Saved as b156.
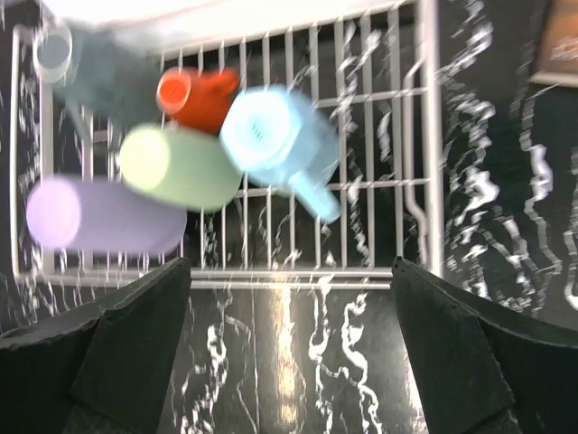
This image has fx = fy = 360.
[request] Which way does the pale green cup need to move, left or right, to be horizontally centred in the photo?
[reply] Right
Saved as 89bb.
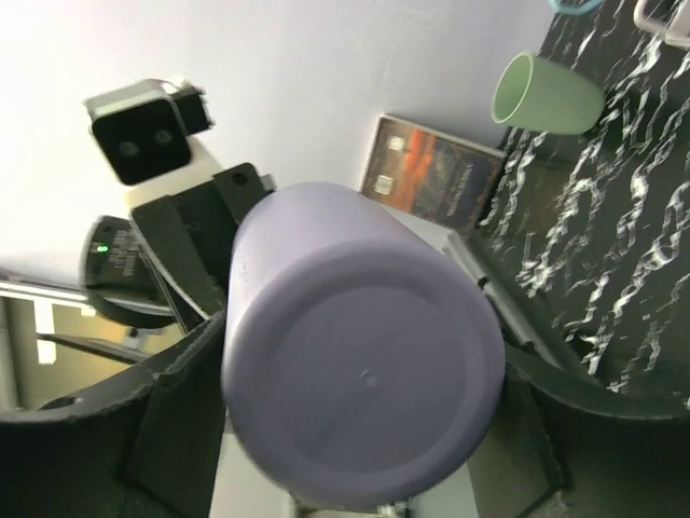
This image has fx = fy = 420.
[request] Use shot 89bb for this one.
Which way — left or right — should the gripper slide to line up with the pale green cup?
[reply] Right
